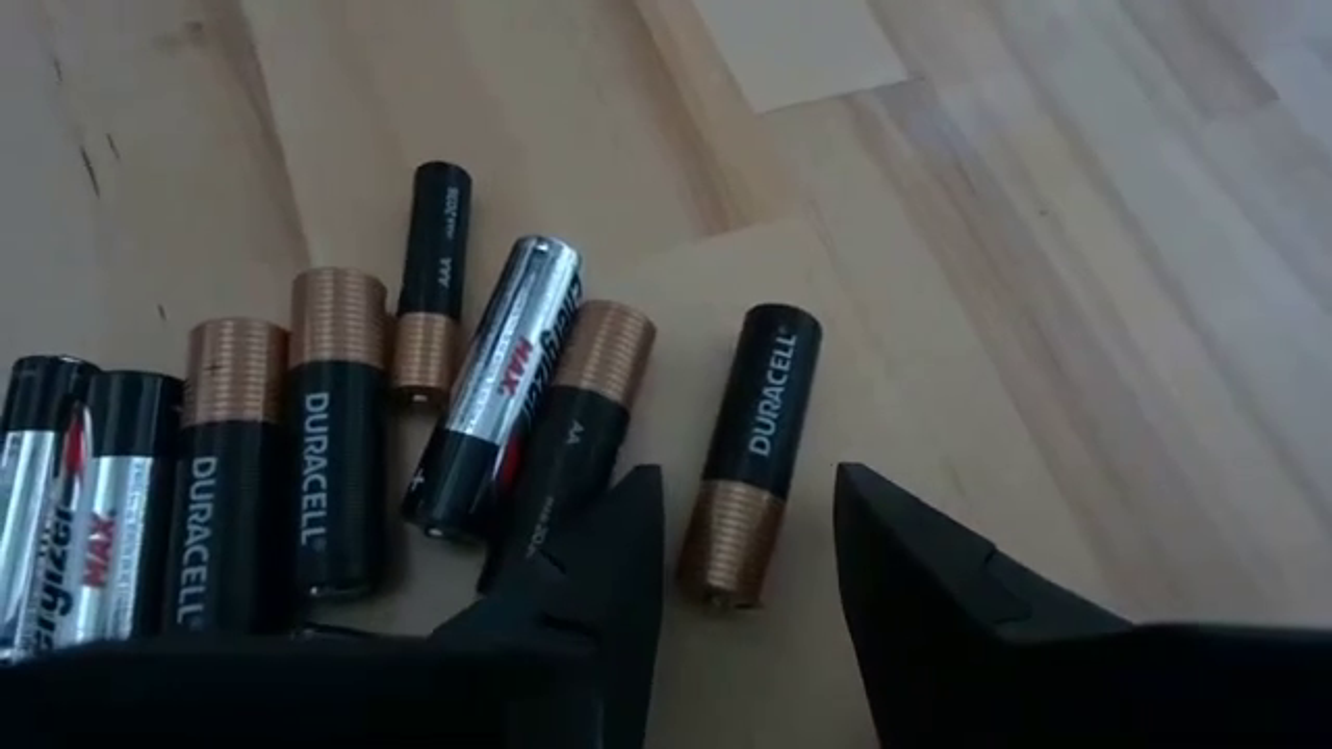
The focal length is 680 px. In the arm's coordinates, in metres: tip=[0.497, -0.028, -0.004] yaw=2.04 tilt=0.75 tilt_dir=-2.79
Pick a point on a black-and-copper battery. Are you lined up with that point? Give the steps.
Black-and-copper battery: at (771, 383)
Where the gripper would land if lowered vertically: (736, 493)
Gap right in the picture ≈ 0.005 m
Gap up in the picture ≈ 0.017 m
Picture right, in the arm's axes = (cos(yaw), sin(yaw)) = (cos(2.04), sin(2.04)) = (-0.452, 0.892)
Picture up, in the arm's axes = (-sin(yaw), cos(yaw)) = (-0.892, -0.452)
Move = gap right · picture right + gap up · picture up = 0.005 · (-0.452, 0.892) + 0.017 · (-0.892, -0.452) = (-0.017, -0.003) m
Target = tip + move = (0.497, -0.028) + (-0.017, -0.003) = (0.480, -0.031) m
Distance to move = √((-0.017)² + (-0.003)²) = 0.017 m
Lined up (within 0.02 m)? 0.017 < 0.02, so yes
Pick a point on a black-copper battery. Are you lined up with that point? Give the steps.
Black-copper battery: at (427, 336)
Where the gripper would land if lowered vertically: (736, 493)
Gap right in the picture ≈ -0.049 m
Gap up in the picture ≈ 0.023 m
Picture right, in the arm's axes = (cos(yaw), sin(yaw)) = (cos(2.04), sin(2.04)) = (-0.452, 0.892)
Picture up, in the arm's axes = (-sin(yaw), cos(yaw)) = (-0.892, -0.452)
Move = gap right · picture right + gap up · picture up = -0.049 · (-0.452, 0.892) + 0.023 · (-0.892, -0.452) = (0.002, -0.054) m
Target = tip + move = (0.497, -0.028) + (0.002, -0.054) = (0.499, -0.082) m
Distance to move = √(0.002² + (-0.054)²) = 0.054 m
Lined up (within 0.02 m)? 0.054 ≥ 0.02, so no
